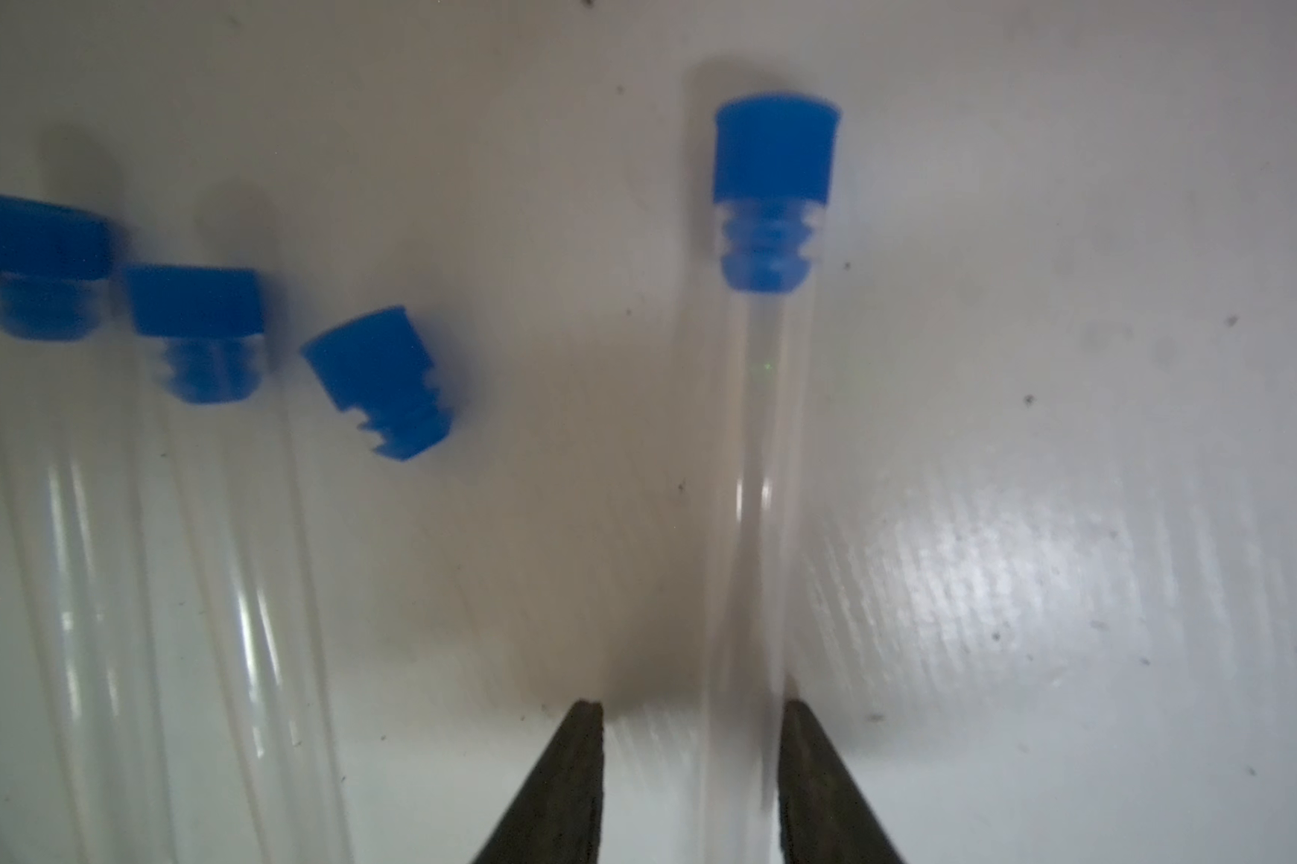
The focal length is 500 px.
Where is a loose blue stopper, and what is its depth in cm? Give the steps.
Position in the image: (375, 380)
Edges: (341, 410), (432, 359)
Span in pixels = sqrt((432 - 341)^2 + (410 - 359)^2) = 104 px
Real span ≈ 1.6 cm
Distance = focal length * real span / span in pixels = 500 * 1.6 / 104 = 7.7 cm
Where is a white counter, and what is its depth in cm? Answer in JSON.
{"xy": [1099, 232], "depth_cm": 6.8}
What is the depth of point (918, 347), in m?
0.076
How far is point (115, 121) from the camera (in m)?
0.084
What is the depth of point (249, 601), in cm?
10.6
